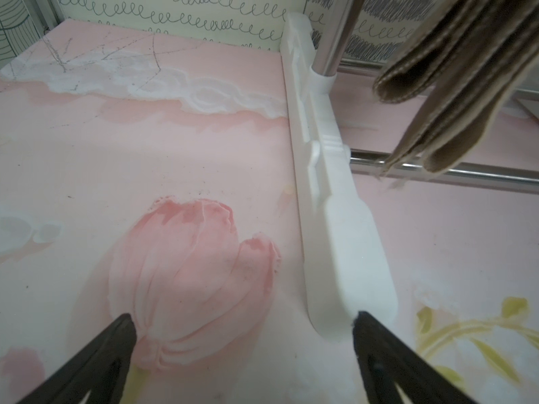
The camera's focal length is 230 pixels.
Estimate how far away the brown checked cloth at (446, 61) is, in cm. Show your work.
Real size: about 5.1 cm
Endpoints: (412, 34), (501, 106)
Apparent size = sqrt((501 - 412)^2 + (106 - 34)^2) = 114 px
Distance from the camera = focal length * real size / apparent size = 230 * 5.1 / 114 = 10.3 cm
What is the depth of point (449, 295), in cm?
16.4
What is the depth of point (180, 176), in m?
0.195
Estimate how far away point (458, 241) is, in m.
0.191
